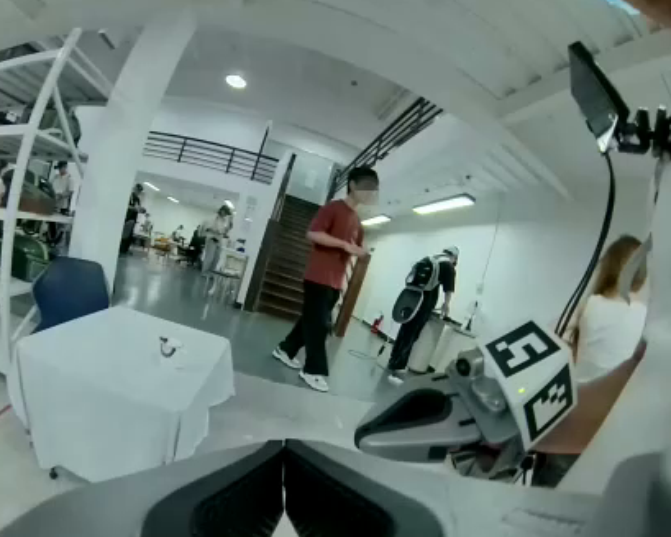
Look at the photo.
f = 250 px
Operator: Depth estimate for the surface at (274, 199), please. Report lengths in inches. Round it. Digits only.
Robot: 143
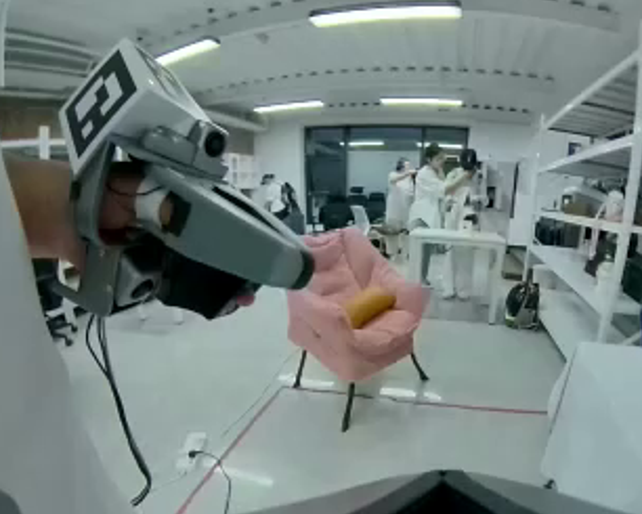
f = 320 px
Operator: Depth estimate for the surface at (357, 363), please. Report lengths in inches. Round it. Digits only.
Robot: 56
